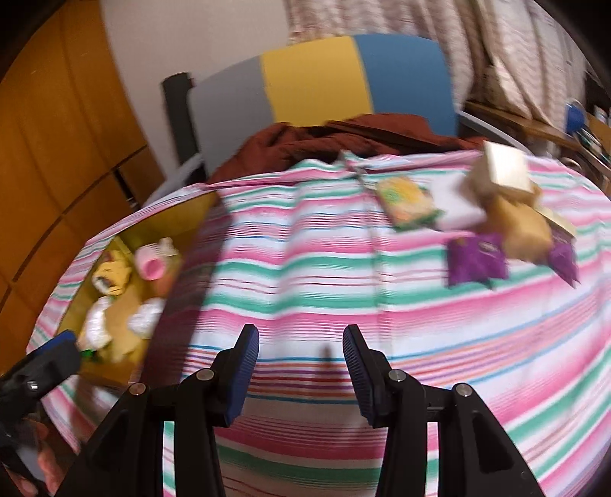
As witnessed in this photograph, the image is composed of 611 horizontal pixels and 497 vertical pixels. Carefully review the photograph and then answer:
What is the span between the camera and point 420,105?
66.9cm

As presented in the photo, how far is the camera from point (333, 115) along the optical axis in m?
0.761

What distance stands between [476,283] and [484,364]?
7.9cm

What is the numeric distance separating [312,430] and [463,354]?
0.390ft

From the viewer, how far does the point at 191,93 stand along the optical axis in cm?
77.8

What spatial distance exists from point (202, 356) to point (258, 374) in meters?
0.057

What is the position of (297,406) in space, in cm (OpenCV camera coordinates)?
(-0.2, 9.5, 14.1)

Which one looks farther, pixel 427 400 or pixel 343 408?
pixel 343 408

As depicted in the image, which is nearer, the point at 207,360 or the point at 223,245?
the point at 207,360

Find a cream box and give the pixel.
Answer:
(504, 172)

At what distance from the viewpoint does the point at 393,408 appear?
0.064 m

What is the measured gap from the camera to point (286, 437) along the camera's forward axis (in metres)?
0.126

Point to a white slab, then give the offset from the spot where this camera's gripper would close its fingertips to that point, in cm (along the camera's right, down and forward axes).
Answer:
(456, 203), offset (17.7, -10.9, 8.7)

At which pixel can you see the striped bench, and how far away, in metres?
(306, 275), 0.223 metres

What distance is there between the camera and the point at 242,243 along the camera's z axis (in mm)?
284

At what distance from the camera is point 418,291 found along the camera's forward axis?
0.181 meters

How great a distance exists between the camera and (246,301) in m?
0.222

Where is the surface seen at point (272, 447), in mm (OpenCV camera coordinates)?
(-18, 121, 122)

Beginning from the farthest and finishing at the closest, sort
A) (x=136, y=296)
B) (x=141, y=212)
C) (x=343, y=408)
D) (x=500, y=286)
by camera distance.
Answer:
(x=141, y=212) → (x=136, y=296) → (x=500, y=286) → (x=343, y=408)

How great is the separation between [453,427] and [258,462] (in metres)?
0.129
